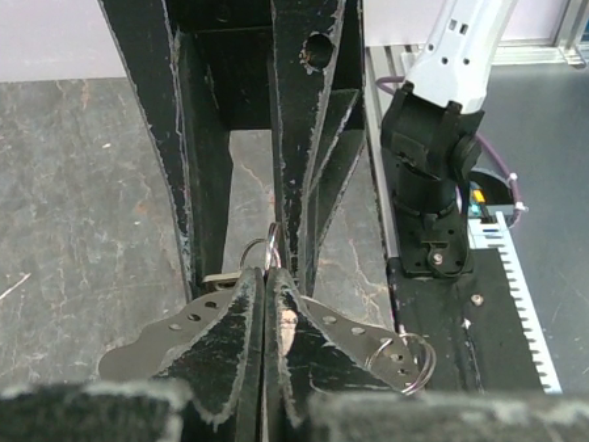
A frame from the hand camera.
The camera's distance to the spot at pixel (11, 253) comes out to 59.8cm.
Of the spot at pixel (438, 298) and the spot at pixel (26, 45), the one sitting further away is the spot at pixel (26, 45).
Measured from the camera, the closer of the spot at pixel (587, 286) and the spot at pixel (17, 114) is the spot at pixel (587, 286).
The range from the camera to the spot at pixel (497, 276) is 56.2cm.
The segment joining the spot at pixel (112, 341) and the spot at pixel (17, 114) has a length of 40.1cm.
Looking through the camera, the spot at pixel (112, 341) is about 52.7cm away.
